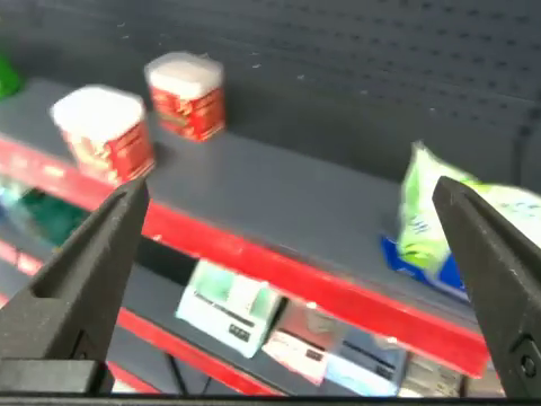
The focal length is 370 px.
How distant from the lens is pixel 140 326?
745 mm

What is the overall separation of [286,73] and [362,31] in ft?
0.423

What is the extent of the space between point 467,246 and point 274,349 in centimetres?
61.9

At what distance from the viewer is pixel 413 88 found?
1.631ft

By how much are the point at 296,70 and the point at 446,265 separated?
1.245 feet

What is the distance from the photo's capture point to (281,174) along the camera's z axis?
1.359 feet

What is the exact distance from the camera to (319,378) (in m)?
0.642

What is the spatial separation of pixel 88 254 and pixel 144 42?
674 millimetres

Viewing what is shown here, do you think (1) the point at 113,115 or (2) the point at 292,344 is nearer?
(1) the point at 113,115

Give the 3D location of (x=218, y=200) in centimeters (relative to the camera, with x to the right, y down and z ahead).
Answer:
(-5.6, -0.3, 38.8)

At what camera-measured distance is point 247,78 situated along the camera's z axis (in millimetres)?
558

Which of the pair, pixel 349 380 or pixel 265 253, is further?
pixel 349 380

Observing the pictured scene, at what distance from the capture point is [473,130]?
1.585 feet

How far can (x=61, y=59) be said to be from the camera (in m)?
0.662

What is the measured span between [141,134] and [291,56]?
273mm

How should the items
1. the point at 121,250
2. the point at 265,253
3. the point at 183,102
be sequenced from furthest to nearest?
the point at 183,102
the point at 265,253
the point at 121,250

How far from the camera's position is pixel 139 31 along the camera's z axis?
661 millimetres

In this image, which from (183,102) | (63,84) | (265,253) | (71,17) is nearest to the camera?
(265,253)

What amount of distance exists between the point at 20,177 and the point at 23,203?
0.288 m

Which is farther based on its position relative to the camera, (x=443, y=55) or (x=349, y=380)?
(x=349, y=380)

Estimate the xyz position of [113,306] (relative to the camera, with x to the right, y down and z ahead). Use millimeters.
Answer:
(-42, 27, 97)

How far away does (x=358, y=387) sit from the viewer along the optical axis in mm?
630

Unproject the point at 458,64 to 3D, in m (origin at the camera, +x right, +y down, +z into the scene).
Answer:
(0.225, -0.167, 0.455)
